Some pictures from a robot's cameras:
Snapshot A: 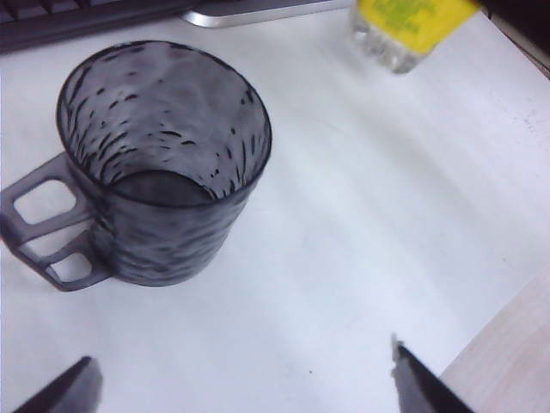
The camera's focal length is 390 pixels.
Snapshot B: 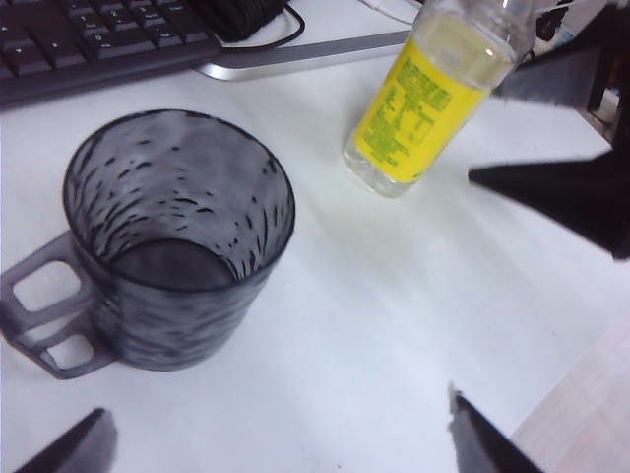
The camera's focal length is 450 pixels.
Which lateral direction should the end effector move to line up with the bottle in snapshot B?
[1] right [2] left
[1] right
